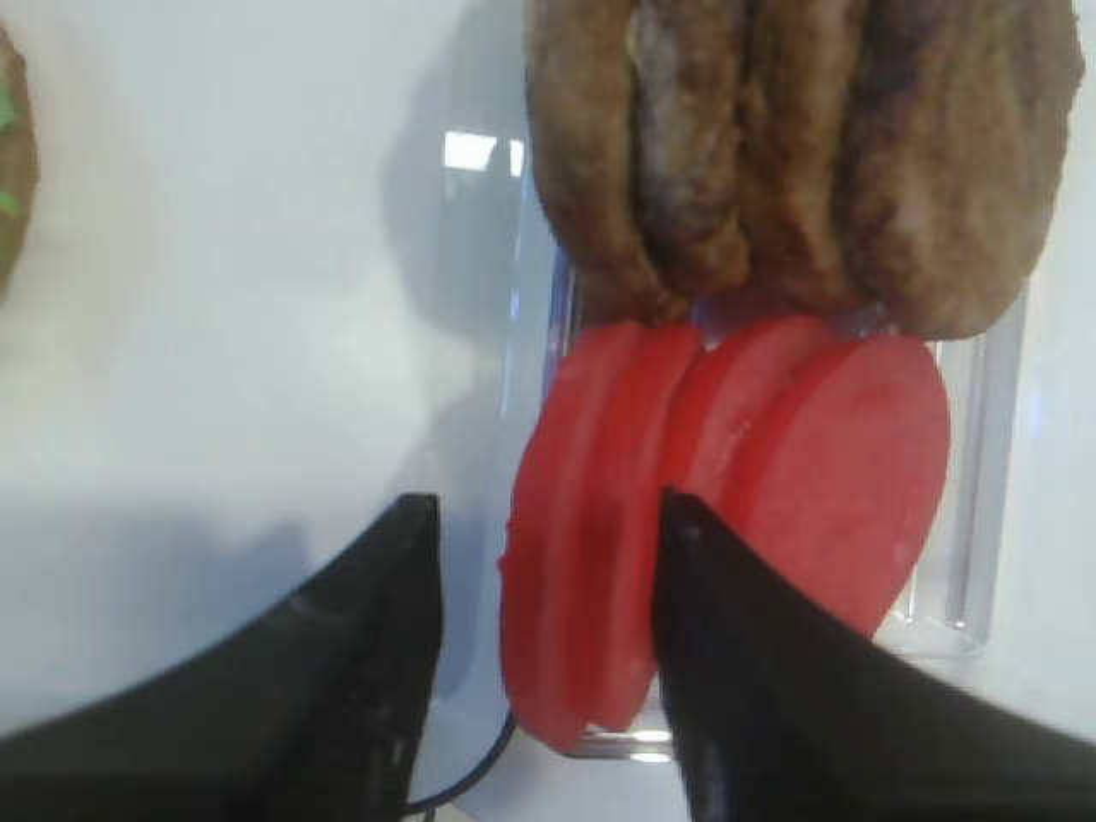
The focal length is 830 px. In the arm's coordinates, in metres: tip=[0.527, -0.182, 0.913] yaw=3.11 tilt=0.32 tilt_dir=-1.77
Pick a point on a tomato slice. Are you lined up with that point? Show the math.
Tomato slice: pixel (583, 533)
Where the gripper would land: (547, 542)
Gap right in the image ≈ 0.006 m
Gap up in the image ≈ 0.000 m
Image right, in the arm's axes = (cos(yaw), sin(yaw)) = (cos(3.11), sin(3.11)) = (-1.000, 0.032)
Image up, in the arm's axes = (-sin(yaw), cos(yaw)) = (-0.032, -1.000)
Move = gap right × image right + gap up × image up = 0.006 × (-1.000, 0.032) + 0.000 × (-0.032, -1.000) = (-0.006, 0.000) m
Target = tip + move = (0.527, -0.182) + (-0.006, 0.000) = (0.521, -0.182) m
Distance to move = √((-0.006)² + 0.000²) = 0.006 m
Lined up (within 0.02 m)? 0.006 < 0.02, so yes
